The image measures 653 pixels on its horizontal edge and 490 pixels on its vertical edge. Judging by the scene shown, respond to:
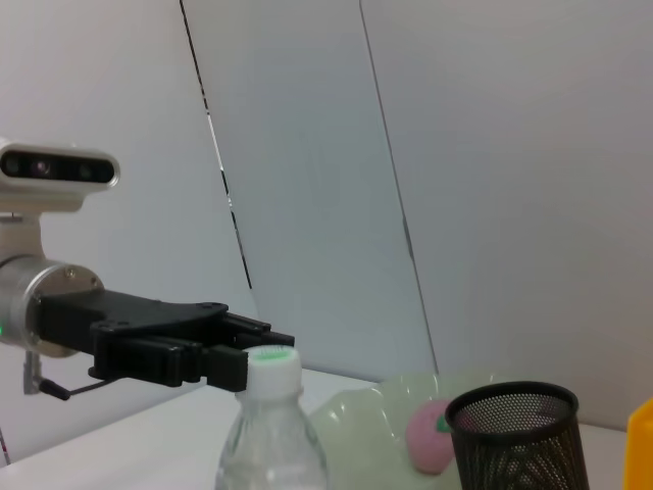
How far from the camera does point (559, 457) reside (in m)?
0.368

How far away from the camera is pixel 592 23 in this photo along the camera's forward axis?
0.492 meters

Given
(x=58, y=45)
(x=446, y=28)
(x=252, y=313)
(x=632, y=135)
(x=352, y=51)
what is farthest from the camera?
(x=252, y=313)

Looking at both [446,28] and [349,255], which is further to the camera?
[349,255]

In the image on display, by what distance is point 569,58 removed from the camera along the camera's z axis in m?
0.513

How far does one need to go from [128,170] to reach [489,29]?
0.593 m

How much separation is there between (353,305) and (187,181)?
357mm

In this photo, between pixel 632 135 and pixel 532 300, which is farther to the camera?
pixel 532 300

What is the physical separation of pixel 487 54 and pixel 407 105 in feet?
0.375

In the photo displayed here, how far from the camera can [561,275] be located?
0.572 metres

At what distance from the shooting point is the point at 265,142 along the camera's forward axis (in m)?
0.901

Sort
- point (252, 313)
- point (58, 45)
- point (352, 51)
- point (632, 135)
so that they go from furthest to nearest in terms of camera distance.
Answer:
point (252, 313) > point (58, 45) > point (352, 51) > point (632, 135)

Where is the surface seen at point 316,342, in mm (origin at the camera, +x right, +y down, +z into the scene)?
(-25, 146, 934)

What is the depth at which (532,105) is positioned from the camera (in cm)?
55.1

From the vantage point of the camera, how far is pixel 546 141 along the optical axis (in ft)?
1.801

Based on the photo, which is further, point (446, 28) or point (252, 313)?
point (252, 313)

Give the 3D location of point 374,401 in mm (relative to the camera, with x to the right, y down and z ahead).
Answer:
(43, 160, 639)

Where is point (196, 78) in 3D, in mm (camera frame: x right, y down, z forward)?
(-220, -271, 999)

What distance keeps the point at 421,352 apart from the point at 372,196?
19.9 cm

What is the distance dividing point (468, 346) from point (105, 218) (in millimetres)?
563

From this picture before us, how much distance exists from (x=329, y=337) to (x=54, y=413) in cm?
40.4

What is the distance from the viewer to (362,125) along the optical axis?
729 mm

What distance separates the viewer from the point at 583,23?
497mm
